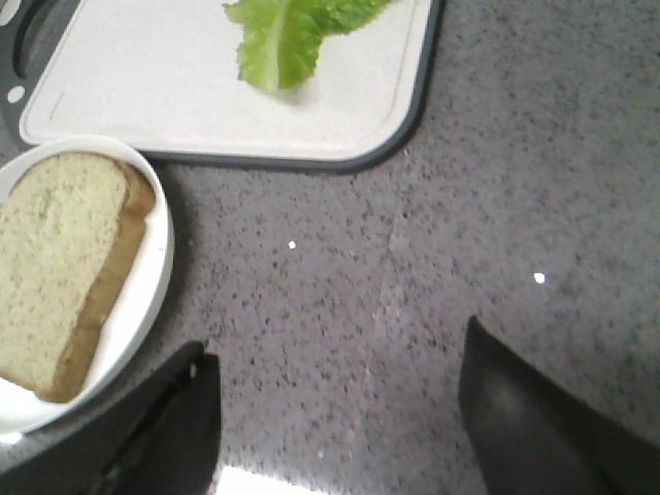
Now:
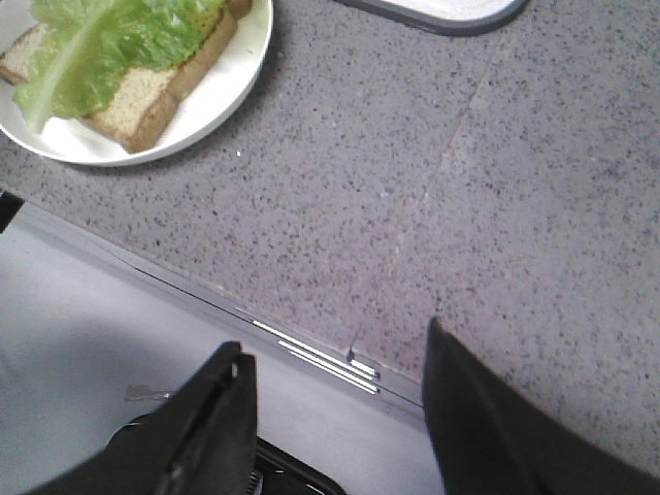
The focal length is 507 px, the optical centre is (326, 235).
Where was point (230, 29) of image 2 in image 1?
[137, 233]
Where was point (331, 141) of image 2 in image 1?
[256, 330]
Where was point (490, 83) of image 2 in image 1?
[404, 215]
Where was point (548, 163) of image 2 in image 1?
[490, 297]
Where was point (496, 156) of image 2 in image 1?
[431, 302]
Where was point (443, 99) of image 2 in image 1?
[361, 247]
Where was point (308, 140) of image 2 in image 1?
[233, 335]
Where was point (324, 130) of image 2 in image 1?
[247, 318]
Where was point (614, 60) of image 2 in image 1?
[530, 150]
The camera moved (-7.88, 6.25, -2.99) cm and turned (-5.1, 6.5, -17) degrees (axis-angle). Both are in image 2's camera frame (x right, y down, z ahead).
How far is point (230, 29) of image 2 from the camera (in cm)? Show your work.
In image 1: (137, 233)
Lens distortion: small
Corrected for the turn = (137, 233) rotated by (5.1, -6.5, 17) degrees = (83, 120)
Shift in x = 83 − 230 = -147 px
Pixels from centre = 83 − 326 = -243 px
Depth = (focal length × move right − pixels from centre × move ahead) / shift = (507 × (-7.88) − (-243) × (-2.99)) / (-147) = (-3995.16 − 726.57) / (-147) = -4721.73 / (-147) = 32.1 cm
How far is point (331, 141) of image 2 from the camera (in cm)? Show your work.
In image 1: (256, 330)
Lens distortion: small
Corrected for the turn = (256, 330) rotated by (5.1, -6.5, 17) degrees = (179, 253)
Shift in x = 179 − 331 = -152 px
Pixels from centre = 179 − 326 = -147 px
Depth = (focal length × move right − pixels from centre × move ahead) / shift = (507 × (-7.88) − (-147) × (-2.99)) / (-152) = (-3995.16 − 439.53) / (-152) = -4434.69 / (-152) = 29.2 cm
